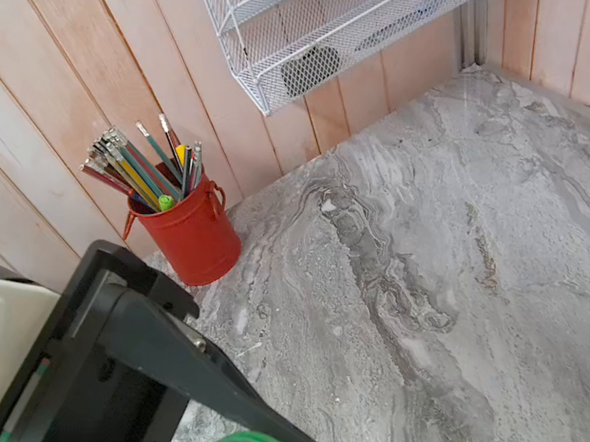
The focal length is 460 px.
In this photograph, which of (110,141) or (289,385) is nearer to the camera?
(289,385)

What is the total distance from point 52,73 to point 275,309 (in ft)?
1.202

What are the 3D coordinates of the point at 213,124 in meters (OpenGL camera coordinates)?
(-0.115, 0.122, -0.660)

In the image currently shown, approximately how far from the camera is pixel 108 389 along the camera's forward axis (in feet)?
0.503

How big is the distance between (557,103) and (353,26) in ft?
0.921

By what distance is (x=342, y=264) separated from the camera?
0.521m

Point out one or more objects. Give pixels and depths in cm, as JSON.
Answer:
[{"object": "red pencil bucket", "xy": [194, 236], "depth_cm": 52.2}, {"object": "counter", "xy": [588, 370], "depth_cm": 35.8}]

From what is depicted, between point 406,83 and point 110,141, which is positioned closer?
point 110,141

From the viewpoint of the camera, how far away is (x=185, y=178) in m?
0.494

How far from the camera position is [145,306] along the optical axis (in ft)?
0.502

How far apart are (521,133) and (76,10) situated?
53.6 cm

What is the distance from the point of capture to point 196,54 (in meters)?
0.610

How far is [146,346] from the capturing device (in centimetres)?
15.0

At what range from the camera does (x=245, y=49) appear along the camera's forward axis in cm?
60.1

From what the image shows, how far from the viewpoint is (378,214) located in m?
0.559

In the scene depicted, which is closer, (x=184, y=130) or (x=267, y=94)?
(x=267, y=94)

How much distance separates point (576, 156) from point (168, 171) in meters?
0.474

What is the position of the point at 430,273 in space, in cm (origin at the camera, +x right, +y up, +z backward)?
(14.0, -5.3, -47.5)
